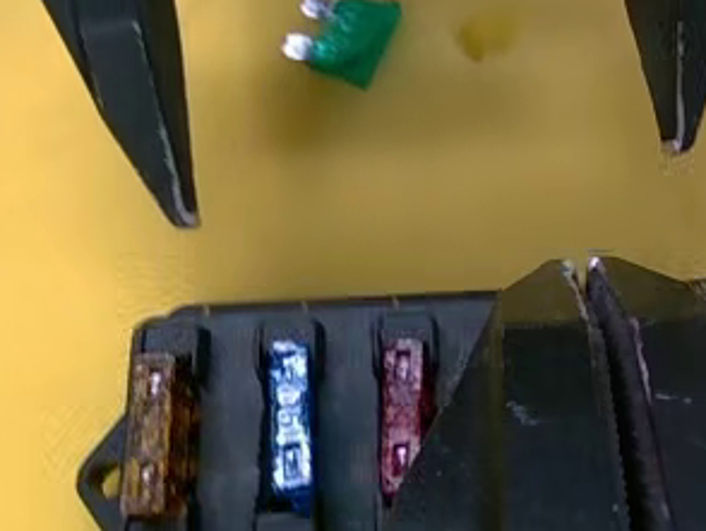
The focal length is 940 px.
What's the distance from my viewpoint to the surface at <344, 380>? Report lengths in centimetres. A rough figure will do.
12 centimeters
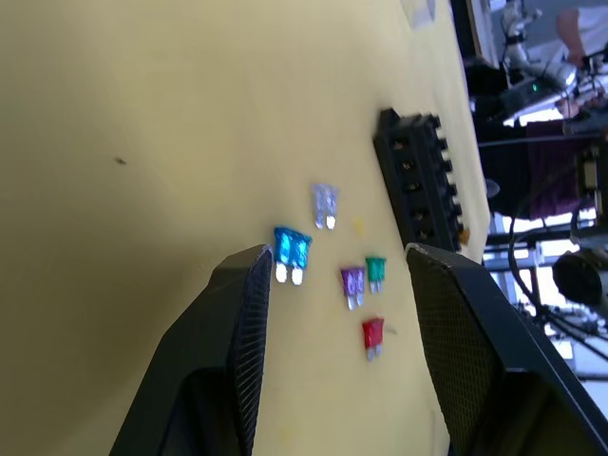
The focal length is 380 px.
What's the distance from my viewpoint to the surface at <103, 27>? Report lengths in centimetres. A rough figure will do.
9 centimeters
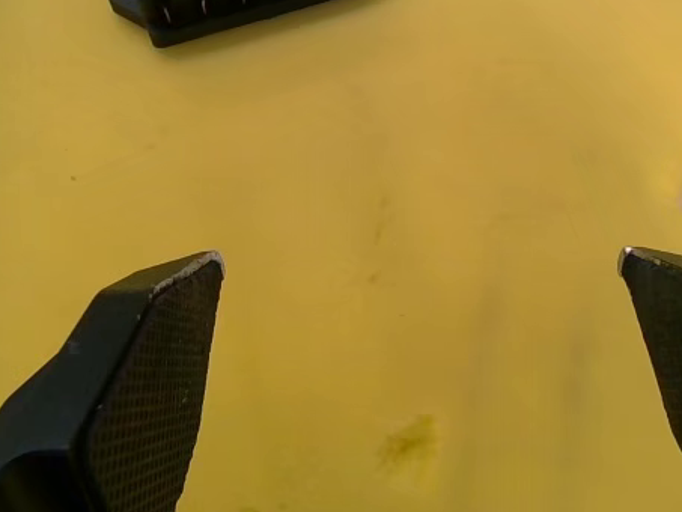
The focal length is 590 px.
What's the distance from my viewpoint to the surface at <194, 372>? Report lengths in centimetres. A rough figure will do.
9 centimeters
